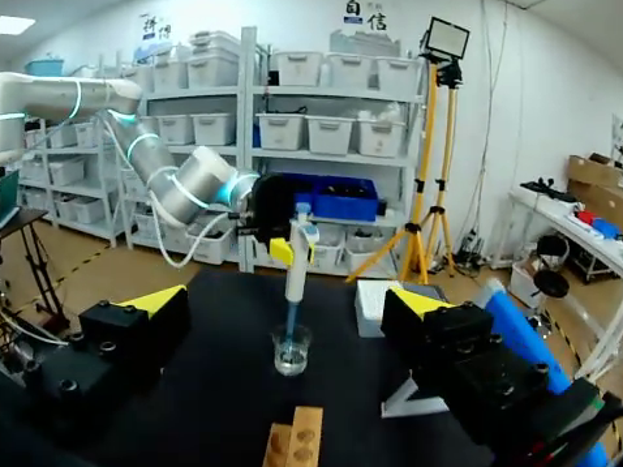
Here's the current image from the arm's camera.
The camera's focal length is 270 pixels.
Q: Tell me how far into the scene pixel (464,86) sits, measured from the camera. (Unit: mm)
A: approx. 1866 mm
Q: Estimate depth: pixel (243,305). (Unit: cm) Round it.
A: approx. 63 cm
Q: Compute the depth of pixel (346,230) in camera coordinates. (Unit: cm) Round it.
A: approx. 216 cm
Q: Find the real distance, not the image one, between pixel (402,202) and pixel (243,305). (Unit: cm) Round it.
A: approx. 176 cm
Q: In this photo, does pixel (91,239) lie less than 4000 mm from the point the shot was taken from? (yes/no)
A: yes
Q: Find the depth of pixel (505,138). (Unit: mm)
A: approx. 2008 mm
